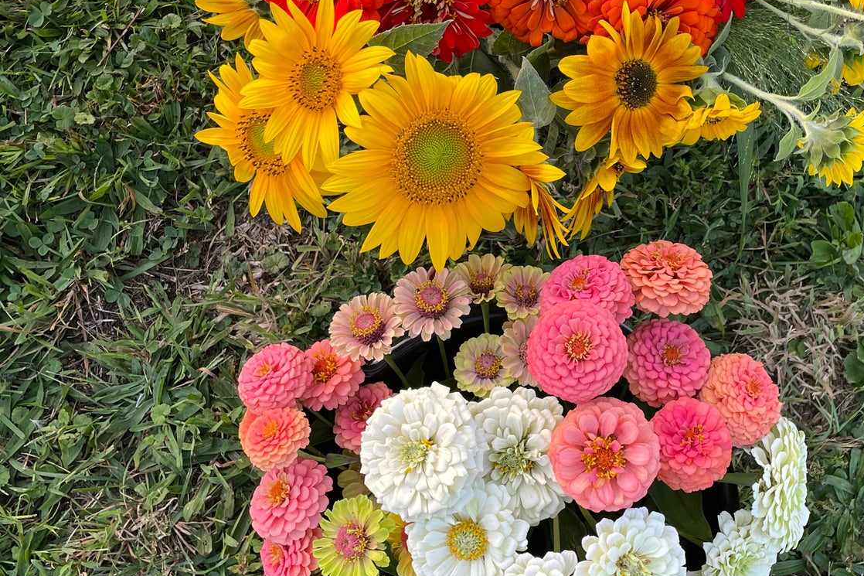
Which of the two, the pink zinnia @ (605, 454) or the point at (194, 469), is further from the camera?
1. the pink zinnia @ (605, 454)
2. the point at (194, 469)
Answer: 2. the point at (194, 469)
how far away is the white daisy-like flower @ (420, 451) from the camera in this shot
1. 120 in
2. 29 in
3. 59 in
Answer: 2. 29 in
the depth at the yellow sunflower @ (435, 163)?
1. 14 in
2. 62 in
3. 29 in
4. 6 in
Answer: 3. 29 in
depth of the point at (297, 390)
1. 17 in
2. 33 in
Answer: 2. 33 in
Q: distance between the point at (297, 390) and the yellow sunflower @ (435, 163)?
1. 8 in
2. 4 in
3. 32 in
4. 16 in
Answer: 1. 8 in
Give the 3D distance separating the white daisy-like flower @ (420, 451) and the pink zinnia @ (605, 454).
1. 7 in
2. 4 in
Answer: 2. 4 in
